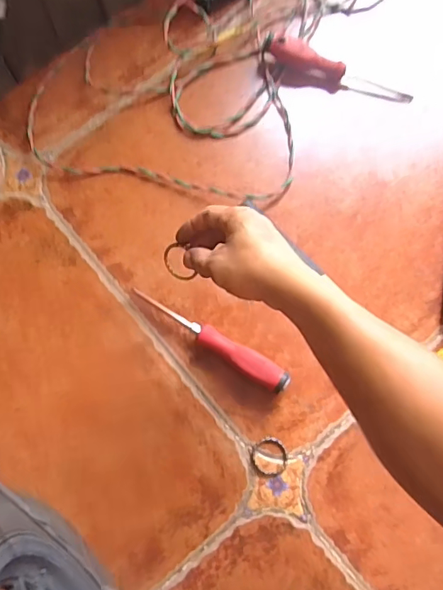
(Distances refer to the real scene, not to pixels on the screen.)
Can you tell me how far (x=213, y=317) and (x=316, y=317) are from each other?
23.4 cm

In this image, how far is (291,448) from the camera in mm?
556

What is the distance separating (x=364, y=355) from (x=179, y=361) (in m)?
0.283

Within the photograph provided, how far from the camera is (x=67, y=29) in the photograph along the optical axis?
24.95 inches

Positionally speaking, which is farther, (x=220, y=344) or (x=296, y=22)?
(x=296, y=22)

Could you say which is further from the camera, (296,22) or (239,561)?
(296,22)

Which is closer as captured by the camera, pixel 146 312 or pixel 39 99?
pixel 146 312

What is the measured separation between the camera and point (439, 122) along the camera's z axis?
66.6 centimetres

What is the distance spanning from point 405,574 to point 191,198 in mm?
484

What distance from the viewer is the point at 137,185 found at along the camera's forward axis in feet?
2.051

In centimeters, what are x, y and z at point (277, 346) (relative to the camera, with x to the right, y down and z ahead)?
(6.5, 6.0, 58.3)

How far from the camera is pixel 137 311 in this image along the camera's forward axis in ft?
1.934

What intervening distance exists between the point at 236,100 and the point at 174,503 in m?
0.510

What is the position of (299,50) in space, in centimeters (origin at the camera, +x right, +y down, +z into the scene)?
(10.1, -31.7, 63.8)

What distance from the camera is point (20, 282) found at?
1.925 feet

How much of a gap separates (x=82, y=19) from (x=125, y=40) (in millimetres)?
64

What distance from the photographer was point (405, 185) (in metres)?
0.639

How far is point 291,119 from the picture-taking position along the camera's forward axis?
2.125ft

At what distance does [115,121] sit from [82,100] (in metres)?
0.059

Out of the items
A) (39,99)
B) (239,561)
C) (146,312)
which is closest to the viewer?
(239,561)

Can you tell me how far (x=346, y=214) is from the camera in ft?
2.054

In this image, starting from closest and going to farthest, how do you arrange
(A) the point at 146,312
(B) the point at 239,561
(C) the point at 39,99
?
(B) the point at 239,561
(A) the point at 146,312
(C) the point at 39,99

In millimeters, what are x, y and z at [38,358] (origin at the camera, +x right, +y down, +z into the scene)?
(-216, 75, 564)
